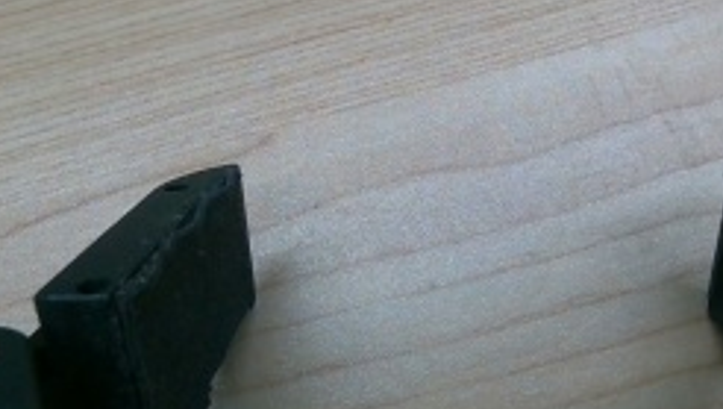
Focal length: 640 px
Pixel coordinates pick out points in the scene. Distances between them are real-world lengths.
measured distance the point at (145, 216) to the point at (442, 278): 4.7 cm
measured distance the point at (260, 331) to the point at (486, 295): 3.7 cm
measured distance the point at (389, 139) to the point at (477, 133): 1.6 cm
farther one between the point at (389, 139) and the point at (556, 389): the point at (389, 139)
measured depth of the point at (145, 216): 8.1 cm
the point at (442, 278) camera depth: 10.5 cm
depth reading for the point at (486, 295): 10.3 cm
